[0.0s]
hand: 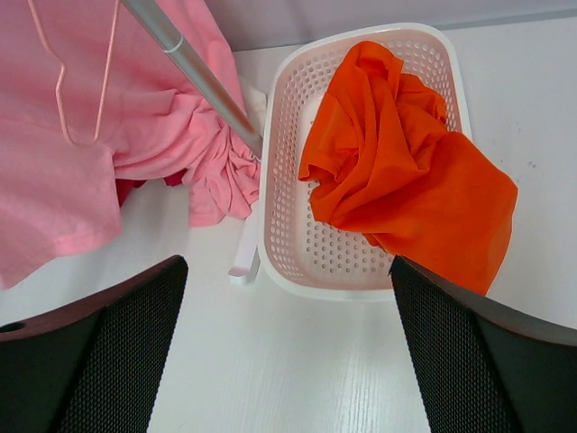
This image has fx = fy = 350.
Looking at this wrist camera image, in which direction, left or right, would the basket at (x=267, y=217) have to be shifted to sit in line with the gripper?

right

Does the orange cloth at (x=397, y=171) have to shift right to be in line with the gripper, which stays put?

No.

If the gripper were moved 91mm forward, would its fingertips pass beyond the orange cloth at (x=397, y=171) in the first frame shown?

No.

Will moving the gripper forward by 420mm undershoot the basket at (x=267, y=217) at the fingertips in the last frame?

No.

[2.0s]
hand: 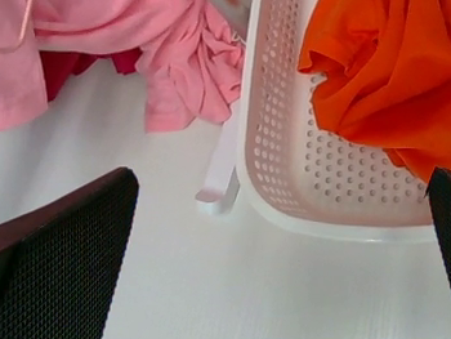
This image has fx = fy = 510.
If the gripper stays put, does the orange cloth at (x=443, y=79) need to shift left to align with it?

Yes.

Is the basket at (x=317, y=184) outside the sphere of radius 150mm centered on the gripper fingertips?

Yes.

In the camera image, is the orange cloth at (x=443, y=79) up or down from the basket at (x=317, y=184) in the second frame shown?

up

